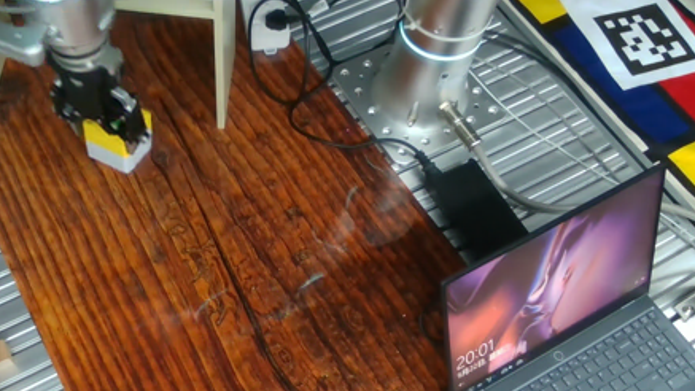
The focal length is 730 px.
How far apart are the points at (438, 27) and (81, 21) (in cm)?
51.9
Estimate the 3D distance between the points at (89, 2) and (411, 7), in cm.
50.3
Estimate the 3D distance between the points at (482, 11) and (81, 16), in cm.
55.8
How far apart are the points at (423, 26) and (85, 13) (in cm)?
51.1
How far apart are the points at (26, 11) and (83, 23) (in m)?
0.059
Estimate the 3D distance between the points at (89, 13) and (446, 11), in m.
0.502
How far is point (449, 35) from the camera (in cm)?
103.6
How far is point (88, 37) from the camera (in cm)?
78.1
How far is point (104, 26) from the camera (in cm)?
78.8
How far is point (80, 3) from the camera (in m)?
0.743
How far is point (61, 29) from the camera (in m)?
0.760
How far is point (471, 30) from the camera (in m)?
1.034
